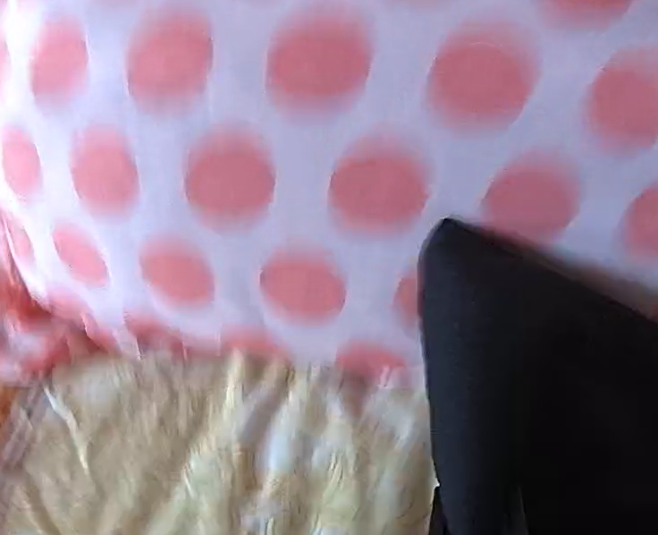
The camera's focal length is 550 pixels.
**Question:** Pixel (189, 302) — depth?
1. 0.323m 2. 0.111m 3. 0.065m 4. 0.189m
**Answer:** 4.

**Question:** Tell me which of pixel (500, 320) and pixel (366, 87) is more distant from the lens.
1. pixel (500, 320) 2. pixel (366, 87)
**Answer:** 2.

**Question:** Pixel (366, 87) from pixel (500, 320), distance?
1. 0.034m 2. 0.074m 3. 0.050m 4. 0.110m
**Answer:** 2.

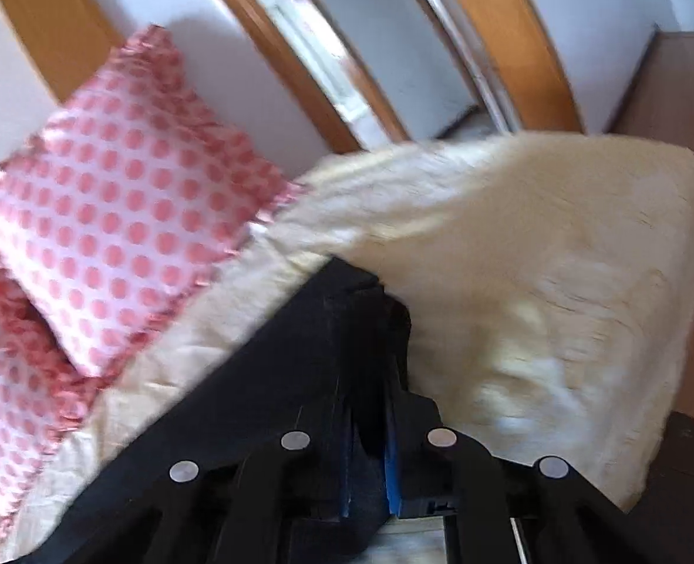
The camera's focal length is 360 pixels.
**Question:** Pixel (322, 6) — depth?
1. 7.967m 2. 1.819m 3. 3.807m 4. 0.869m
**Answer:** 2.

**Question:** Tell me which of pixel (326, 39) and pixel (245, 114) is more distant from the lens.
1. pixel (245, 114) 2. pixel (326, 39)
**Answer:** 2.

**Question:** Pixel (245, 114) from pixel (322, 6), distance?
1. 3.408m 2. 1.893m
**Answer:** 2.

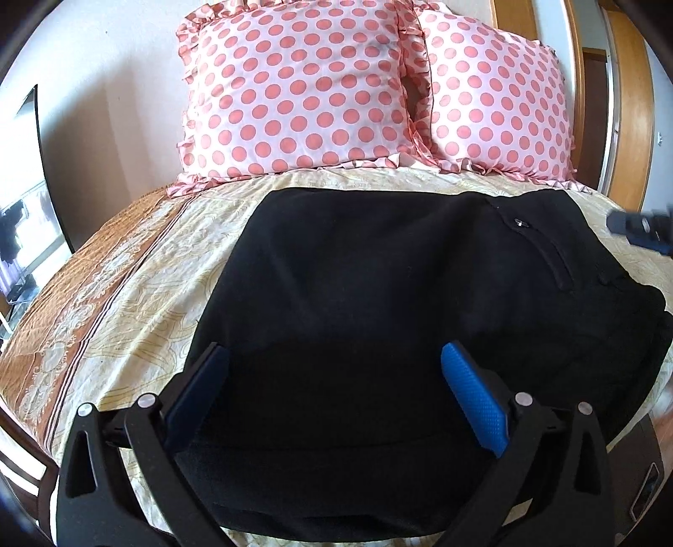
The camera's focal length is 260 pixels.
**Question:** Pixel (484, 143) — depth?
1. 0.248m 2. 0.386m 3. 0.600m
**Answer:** 2.

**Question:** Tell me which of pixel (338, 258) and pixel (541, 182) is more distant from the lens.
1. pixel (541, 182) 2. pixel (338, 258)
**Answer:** 1.

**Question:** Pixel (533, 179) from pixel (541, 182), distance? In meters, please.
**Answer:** 0.020m

